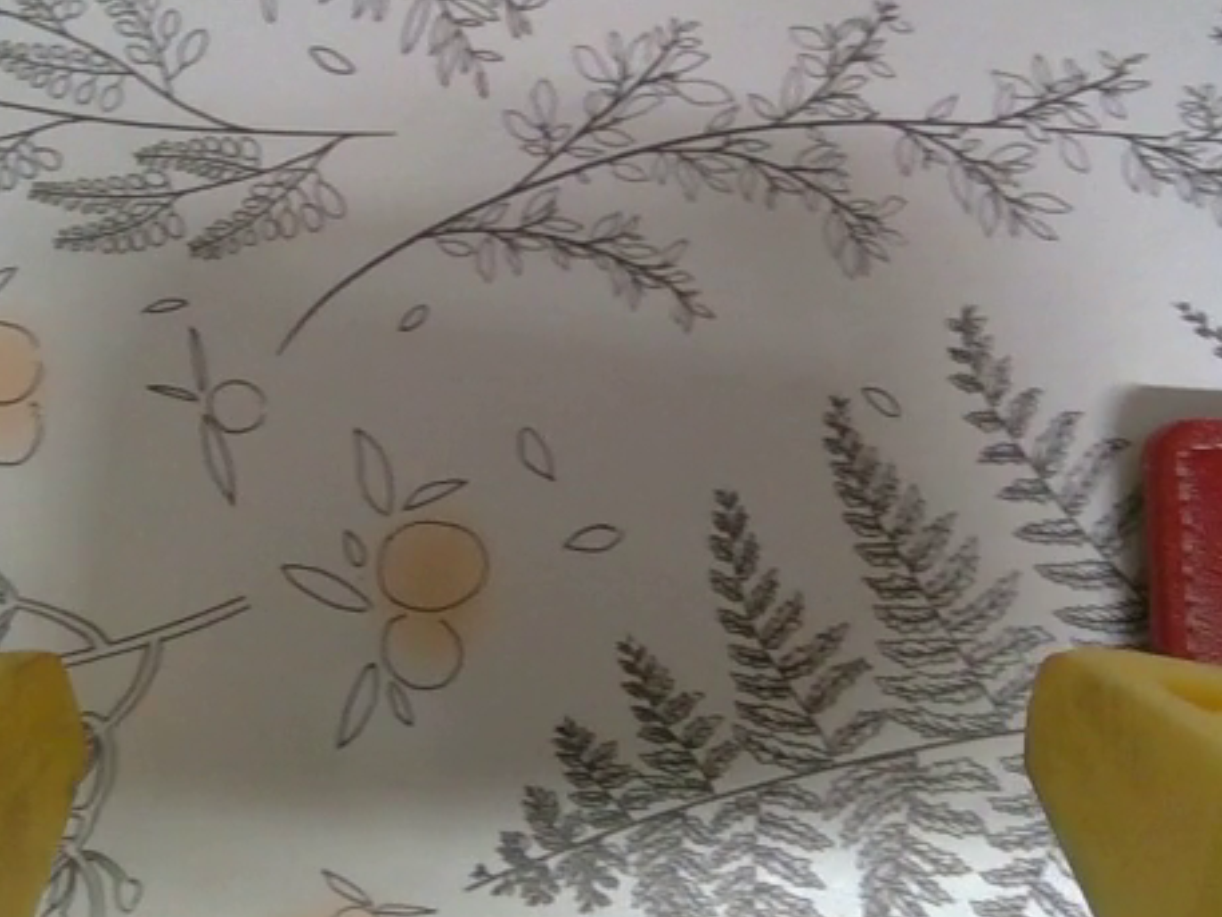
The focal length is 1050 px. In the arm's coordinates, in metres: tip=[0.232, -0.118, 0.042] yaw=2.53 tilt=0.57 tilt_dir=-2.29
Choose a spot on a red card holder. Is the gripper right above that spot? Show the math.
Red card holder: at (1201, 463)
Where the gripper would land: (574, 629)
Error right in the image ≈ 0.074 m
Error up in the image ≈ 0.019 m
Image right, in the arm's axes = (cos(yaw), sin(yaw)) = (cos(2.53), sin(2.53)) = (-0.819, 0.574)
Image up, in the arm's axes = (-sin(yaw), cos(yaw)) = (-0.574, -0.819)
Move = error right * image right + error up * image up = 0.074 * (-0.819, 0.574) + 0.019 * (-0.574, -0.819) = (-0.072, 0.027) m
New position = tip + move = (0.232, -0.118) + (-0.072, 0.027) = (0.160, -0.091) m
Length of the move = sqrt((-0.072)^2 + 0.027^2) = 0.077 m
Lined up (within 0.02 m)? 0.077 >= 0.02, so no
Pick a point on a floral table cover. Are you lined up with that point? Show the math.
Floral table cover: at (506, 236)
Where the gripper would land: (574, 629)
Error right in the image ≈ -0.008 m
Error up in the image ≈ 0.048 m
Image right, in the arm's axes = (cos(yaw), sin(yaw)) = (cos(2.53), sin(2.53)) = (-0.819, 0.574)
Image up, in the arm's axes = (-sin(yaw), cos(yaw)) = (-0.574, -0.819)
Move = error right * image right + error up * image up = -0.008 * (-0.819, 0.574) + 0.048 * (-0.574, -0.819) = (-0.021, -0.044) m
New position = tip + move = (0.232, -0.118) + (-0.021, -0.044) = (0.211, -0.162) m
Length of the move = sqrt((-0.021)^2 + (-0.044)^2) = 0.049 m
Lined up (within 0.02 m)? 0.049 >= 0.02, so no
